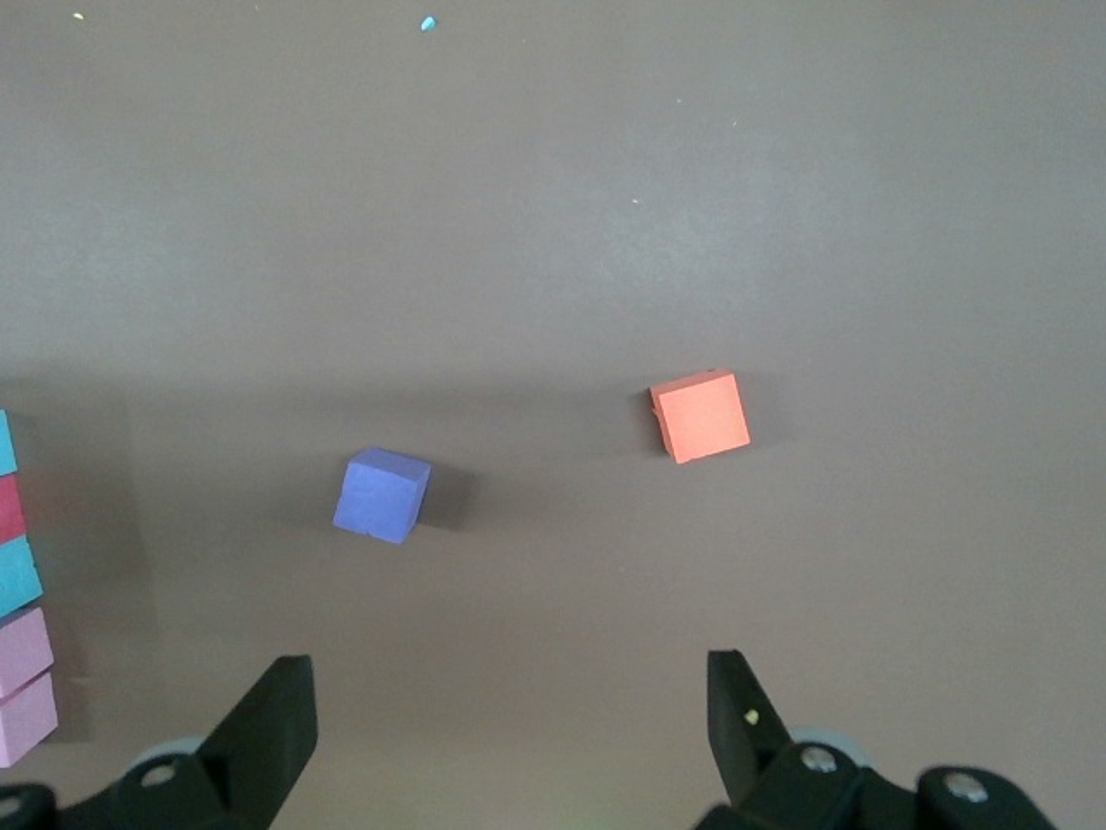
1. If you swept your gaze across the photo from one side edge to the other, which edge, right or left, should you start from to reach the pink block at (31, 718) as early as possible?
left
2. If the photo were rotated a quarter turn clockwise, would the pink block at (31, 718) end up nearer the bottom or top?
top
